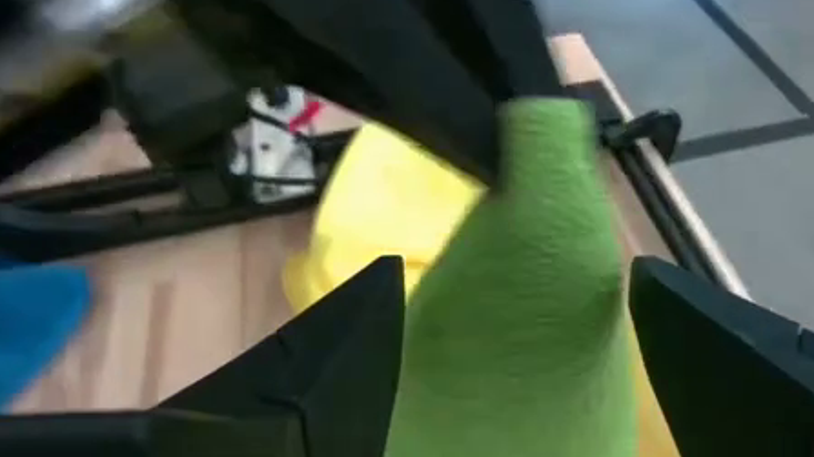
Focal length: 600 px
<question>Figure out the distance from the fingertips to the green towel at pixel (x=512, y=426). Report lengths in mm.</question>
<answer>28</answer>
